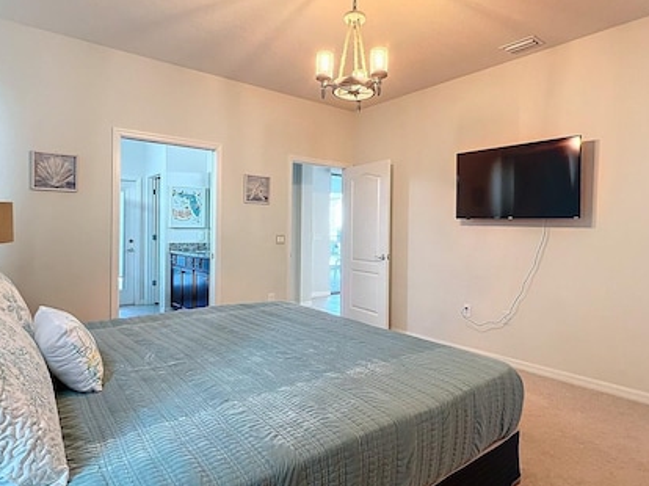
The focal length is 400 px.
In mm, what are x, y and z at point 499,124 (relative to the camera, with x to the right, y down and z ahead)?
(1640, -1110, 3681)

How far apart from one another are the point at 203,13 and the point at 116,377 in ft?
8.33

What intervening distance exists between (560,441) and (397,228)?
2778 millimetres

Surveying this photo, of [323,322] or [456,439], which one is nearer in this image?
[456,439]

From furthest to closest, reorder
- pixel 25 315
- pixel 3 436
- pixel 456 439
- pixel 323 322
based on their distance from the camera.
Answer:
pixel 323 322 > pixel 25 315 > pixel 456 439 > pixel 3 436

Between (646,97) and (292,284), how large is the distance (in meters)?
4.46

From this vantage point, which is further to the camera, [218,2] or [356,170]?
[356,170]

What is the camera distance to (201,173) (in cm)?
621

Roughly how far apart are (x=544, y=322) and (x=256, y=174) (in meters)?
3.16

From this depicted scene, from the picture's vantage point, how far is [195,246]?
6140mm

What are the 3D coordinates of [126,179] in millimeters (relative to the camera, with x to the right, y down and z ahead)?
(-3122, -1021, 6527)

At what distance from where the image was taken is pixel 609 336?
9.87ft

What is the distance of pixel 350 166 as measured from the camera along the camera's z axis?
17.1 feet

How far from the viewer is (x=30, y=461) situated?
2.74 feet

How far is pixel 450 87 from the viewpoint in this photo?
13.4 ft

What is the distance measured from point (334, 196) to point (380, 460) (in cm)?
743

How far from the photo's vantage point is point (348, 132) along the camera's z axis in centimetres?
521

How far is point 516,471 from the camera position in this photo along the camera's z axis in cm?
167

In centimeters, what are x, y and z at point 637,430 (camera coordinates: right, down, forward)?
(192, 114, 244)

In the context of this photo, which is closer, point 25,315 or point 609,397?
point 25,315

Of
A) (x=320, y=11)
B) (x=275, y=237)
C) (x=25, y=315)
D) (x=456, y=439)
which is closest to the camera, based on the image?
(x=456, y=439)

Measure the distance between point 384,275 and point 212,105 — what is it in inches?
103

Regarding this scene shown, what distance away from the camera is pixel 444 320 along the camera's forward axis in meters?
4.19
